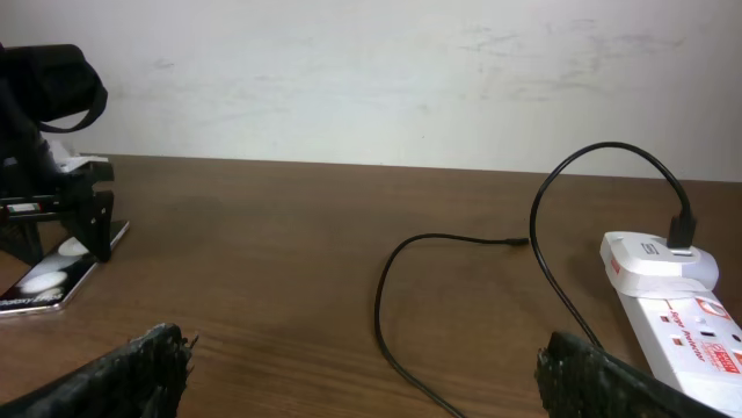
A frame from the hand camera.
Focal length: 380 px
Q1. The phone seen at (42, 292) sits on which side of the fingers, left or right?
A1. Left

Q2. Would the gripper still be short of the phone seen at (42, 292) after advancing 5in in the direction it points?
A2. Yes

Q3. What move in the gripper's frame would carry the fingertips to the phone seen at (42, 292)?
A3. Left 13.3in, down 6.6in and forward 9.4in

